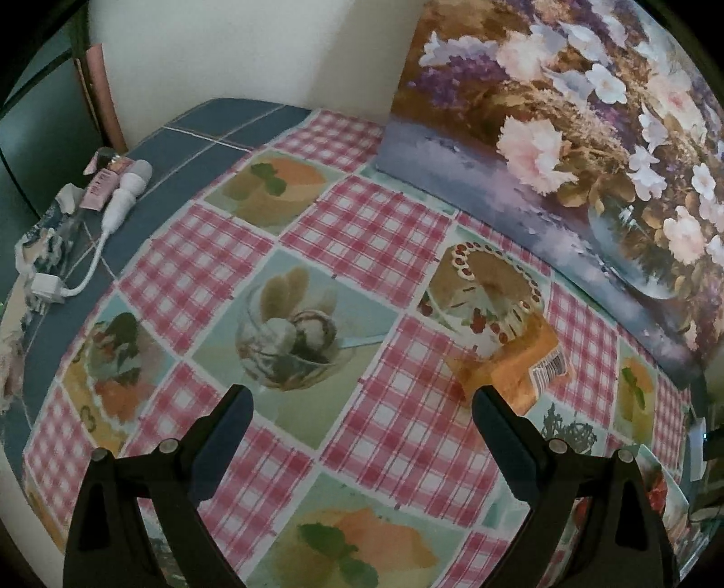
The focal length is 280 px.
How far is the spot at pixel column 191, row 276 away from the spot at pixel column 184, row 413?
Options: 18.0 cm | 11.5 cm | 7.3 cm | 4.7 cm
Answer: 11.5 cm
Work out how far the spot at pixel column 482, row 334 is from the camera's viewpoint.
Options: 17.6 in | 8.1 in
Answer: 8.1 in
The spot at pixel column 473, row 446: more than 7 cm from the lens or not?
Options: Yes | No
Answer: Yes
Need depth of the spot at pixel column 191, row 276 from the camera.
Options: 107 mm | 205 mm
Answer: 205 mm
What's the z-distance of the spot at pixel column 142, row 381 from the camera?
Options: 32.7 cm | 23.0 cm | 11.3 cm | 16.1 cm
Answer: 16.1 cm
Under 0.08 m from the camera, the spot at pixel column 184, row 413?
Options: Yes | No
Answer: No
